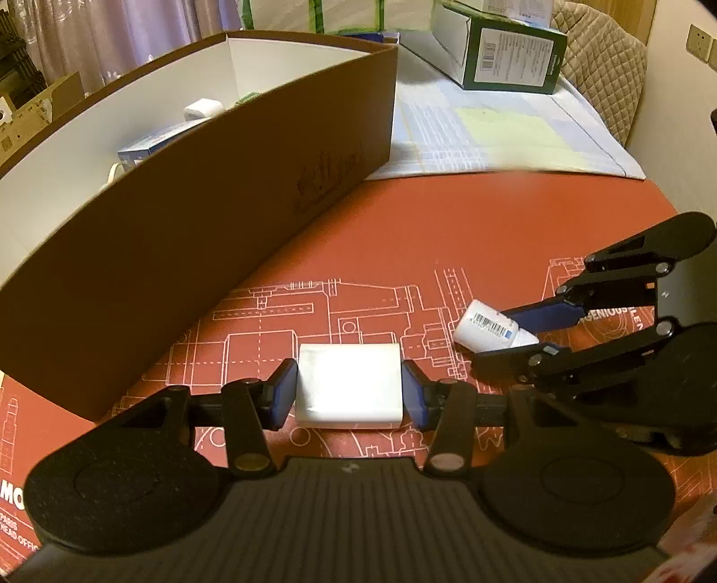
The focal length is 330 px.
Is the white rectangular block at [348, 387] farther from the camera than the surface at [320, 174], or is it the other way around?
surface at [320, 174]
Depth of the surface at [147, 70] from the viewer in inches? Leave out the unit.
10.2
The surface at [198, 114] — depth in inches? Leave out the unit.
11.2
